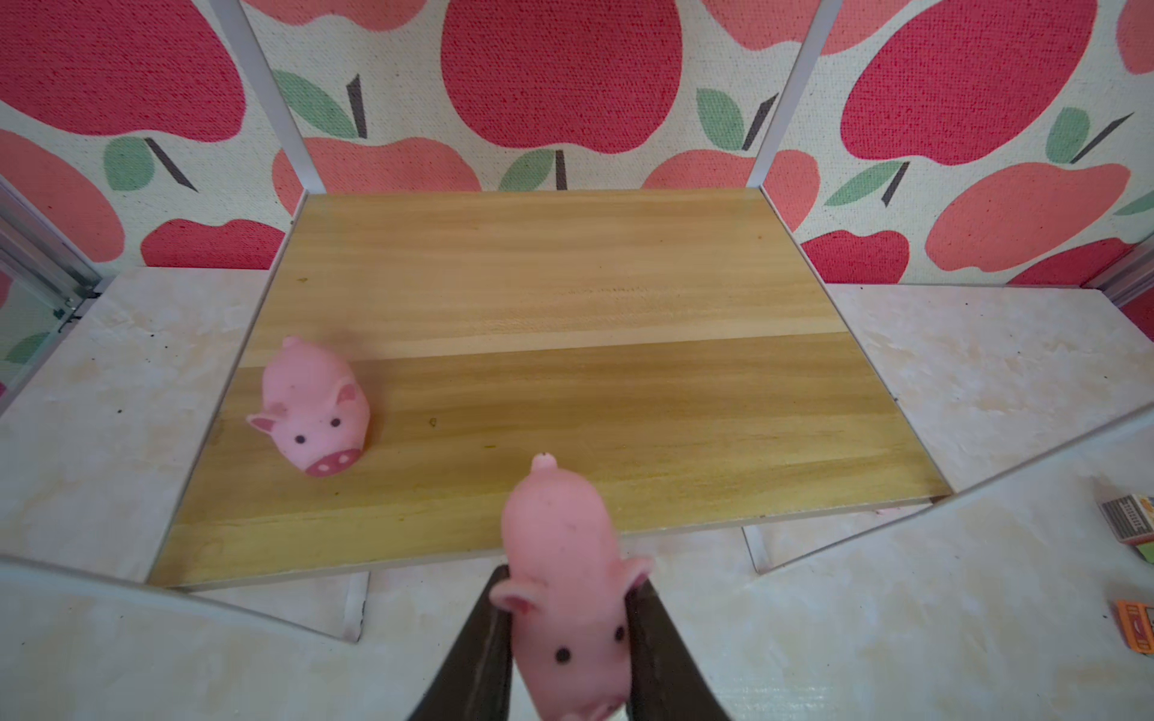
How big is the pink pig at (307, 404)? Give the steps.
Physical span ≈ 4.1 cm
Endpoints: (263, 374), (363, 442)
Apparent span = √((363 − 263)² + (442 − 374)²) = 121 px
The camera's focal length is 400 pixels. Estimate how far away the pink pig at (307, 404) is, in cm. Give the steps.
Depth = focal length × physical span / apparent span = 400 × 4.1 / 121 = 13.6 cm
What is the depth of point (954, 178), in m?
0.410
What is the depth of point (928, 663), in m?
0.268
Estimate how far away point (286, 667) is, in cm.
24.6
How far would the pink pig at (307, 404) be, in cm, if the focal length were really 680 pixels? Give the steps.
Depth = focal length × physical span / apparent span = 680 × 4.1 / 121 = 23.0 cm
